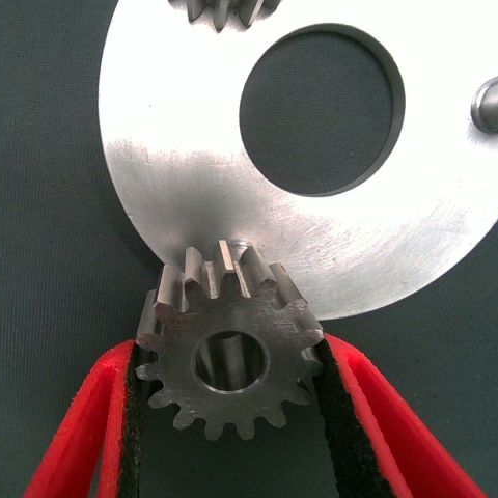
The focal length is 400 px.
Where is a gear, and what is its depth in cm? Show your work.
Position in the image: (229, 329)
Edges: (141, 319), (321, 367)
Size in the image = √((321 - 141)² + (367 - 319)²) = 186 px
Actual size ≈ 4.0 cm
Distance = focal length × actual size / size in the image = 400 × 4.0 / 186 = 8.6 cm
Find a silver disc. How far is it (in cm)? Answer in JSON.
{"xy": [359, 248], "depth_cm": 13.2}
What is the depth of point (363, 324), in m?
0.145
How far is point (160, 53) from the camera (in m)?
0.117
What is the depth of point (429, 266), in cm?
13.3
